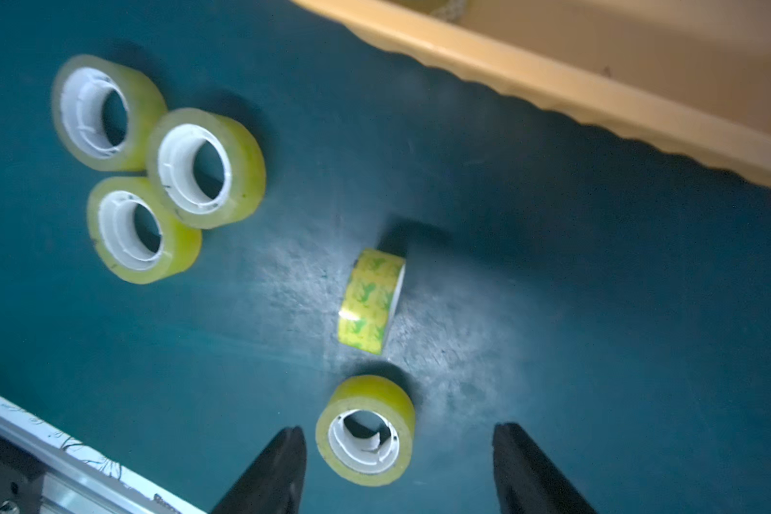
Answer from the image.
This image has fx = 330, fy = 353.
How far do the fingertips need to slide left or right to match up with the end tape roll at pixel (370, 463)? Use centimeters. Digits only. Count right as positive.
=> -1.0
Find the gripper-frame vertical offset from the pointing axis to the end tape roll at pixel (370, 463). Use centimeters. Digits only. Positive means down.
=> 6.7
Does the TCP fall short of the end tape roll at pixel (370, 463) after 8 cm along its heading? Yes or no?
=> No.
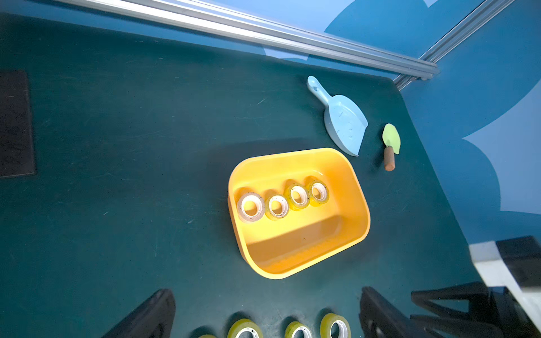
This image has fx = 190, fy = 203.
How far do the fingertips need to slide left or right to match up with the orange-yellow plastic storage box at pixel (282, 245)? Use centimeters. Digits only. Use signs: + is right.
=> 2.5
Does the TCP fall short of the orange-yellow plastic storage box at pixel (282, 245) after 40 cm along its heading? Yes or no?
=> No.
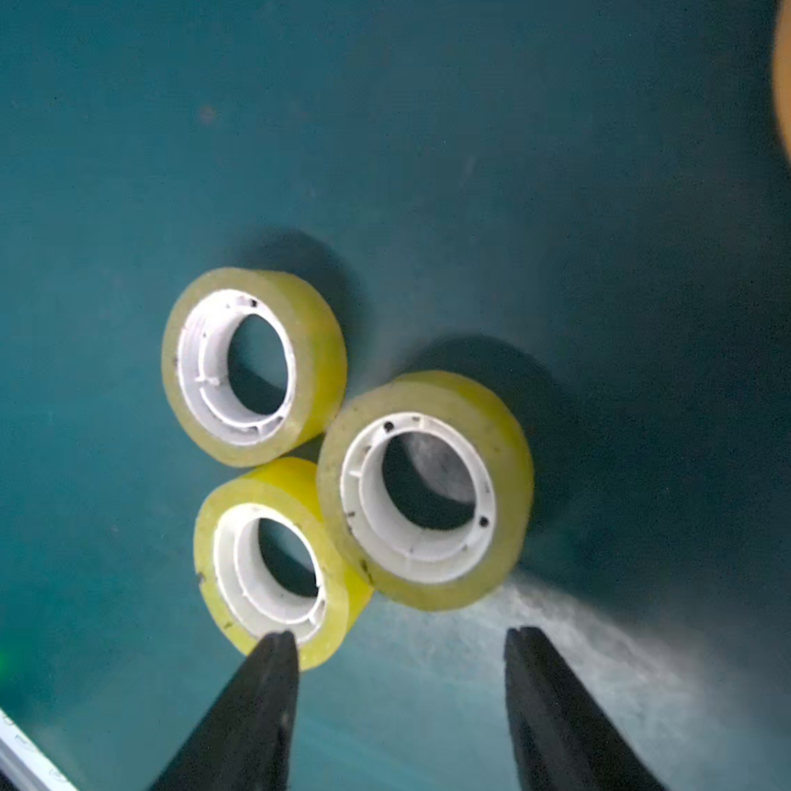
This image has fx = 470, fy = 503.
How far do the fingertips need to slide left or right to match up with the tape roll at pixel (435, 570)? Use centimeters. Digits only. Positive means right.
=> 1.0
